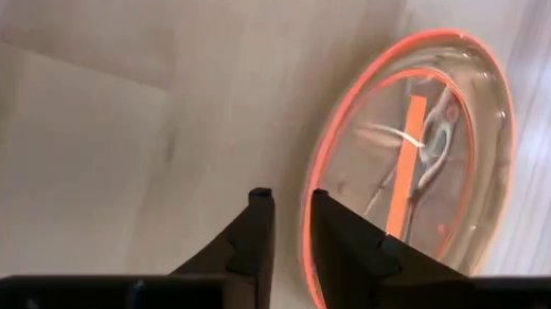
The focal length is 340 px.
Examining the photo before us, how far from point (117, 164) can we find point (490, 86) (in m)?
0.198

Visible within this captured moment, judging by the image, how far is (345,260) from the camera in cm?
7.5

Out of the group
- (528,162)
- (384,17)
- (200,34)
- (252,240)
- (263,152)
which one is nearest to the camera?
(252,240)

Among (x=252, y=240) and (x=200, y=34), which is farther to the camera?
(x=200, y=34)

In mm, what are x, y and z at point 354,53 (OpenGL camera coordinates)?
(35, 45, -154)

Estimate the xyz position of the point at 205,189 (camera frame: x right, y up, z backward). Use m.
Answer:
(-0.026, -0.013, -0.128)

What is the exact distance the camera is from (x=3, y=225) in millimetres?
95

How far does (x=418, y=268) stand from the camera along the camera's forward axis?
63 mm

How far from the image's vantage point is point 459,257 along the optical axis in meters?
0.211

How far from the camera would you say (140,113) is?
4.29 inches

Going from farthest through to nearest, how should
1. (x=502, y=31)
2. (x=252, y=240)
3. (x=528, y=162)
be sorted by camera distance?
(x=528, y=162)
(x=502, y=31)
(x=252, y=240)

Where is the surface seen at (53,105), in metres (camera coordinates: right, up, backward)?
(-0.064, 0.014, -0.095)

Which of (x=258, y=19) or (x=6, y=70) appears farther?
(x=258, y=19)

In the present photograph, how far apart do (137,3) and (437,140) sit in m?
0.160

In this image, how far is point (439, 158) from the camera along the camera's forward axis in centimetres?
19.2

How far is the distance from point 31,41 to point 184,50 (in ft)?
0.141

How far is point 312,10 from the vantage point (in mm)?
136

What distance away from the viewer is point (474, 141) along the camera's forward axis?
0.204m

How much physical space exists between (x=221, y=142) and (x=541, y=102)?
0.266 meters

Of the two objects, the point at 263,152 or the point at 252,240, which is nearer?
the point at 252,240

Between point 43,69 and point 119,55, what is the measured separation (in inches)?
0.81

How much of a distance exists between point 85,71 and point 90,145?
22 millimetres

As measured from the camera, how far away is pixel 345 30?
148 mm
